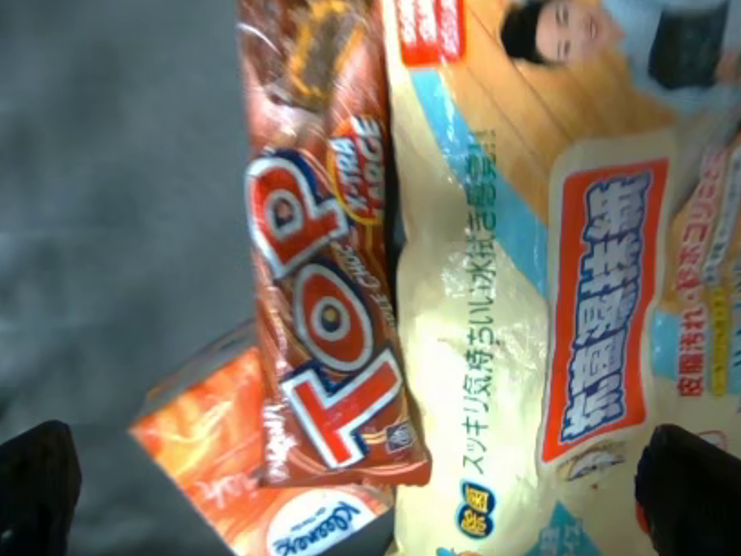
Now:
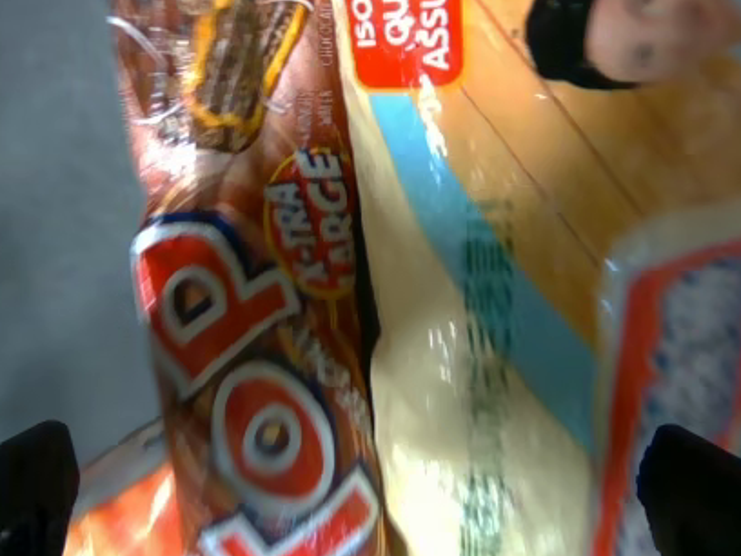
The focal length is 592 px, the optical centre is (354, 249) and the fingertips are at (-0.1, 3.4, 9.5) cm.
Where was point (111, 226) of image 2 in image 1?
[210, 183]
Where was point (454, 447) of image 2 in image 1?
[459, 309]
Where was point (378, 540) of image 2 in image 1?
[402, 405]
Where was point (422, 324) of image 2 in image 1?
[438, 216]
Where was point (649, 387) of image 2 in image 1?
[583, 261]
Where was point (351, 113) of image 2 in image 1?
[394, 84]
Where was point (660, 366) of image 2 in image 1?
[589, 245]
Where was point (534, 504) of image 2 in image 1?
[515, 345]
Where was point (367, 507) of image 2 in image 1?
[395, 376]
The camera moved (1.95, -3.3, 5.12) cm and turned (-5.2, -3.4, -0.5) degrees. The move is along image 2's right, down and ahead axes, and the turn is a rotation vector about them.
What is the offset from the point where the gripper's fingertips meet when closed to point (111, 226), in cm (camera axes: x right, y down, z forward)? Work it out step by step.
Match in image 1: (210, 183)
Lens distortion: small
With the camera's turn undone = (210, 183) rotated by (5.2, 3.4, 0.5) degrees = (246, 128)
Parallax in x = 246 - 111 = 135 px
Pixels from centre = 246 - 354 = -108 px
Depth = (focal length * move right - pixels from centre * move ahead) / parallax = (592 * 1.95 - (-108) * 5.12) / 135 = (1154.4 - (-552.96)) / 135 = 1707.36 / 135 = 12.6 cm
Right of the camera = (x - centre x) * depth / focal length = (111 - 354) * 12.6 / 592 = -5.2 cm
Down from the camera = (y - centre y) * depth / focal length = (226 - 249) * 12.6 / 592 = -0.5 cm
Offset = (right, down, depth) - fingertips = (-5.2, -0.5, 12.6) - (-0.1, 3.4, 9.5) = (-5.1, -3.9, 3.1) cm
Would closing now pinch that exact spot? no
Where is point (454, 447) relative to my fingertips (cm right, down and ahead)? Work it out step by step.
Match in image 1: (459, 309)
Lens distortion: small
With the camera's turn undone = (459, 309) rotated by (5.2, 3.4, 0.5) degrees = (495, 257)
Parallax in y = 257 - 447 = -190 px
Pixels from centre = 257 - 249 = 8 px
Depth = (focal length * move down - pixels from centre * move ahead) / parallax = (592 * (-3.3) - 8 * 5.12) / (-190) = (-1953.6 - 40.96) / (-190) = -1994.56 / (-190) = 10.5 cm
Right of the camera = (x - centre x) * depth / focal length = (454 - 354) * 10.5 / 592 = 1.8 cm
Down from the camera = (y - centre y) * depth / focal length = (447 - 249) * 10.5 / 592 = 3.5 cm
Offset = (right, down, depth) - fingertips = (1.8, 3.5, 10.5) - (-0.1, 3.4, 9.5) = (1.9, 0.1, 1.0) cm
Would closing now pinch that exact spot? maybe
